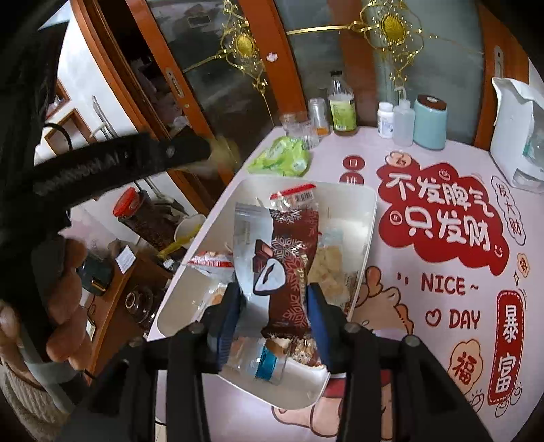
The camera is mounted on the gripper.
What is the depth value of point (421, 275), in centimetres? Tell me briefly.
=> Point (421, 275) sits about 26.8 cm away.
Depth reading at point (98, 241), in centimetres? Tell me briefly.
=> Maybe 109.0 cm.
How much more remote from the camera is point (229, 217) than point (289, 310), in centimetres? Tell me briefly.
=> It's 26.0 cm deeper.
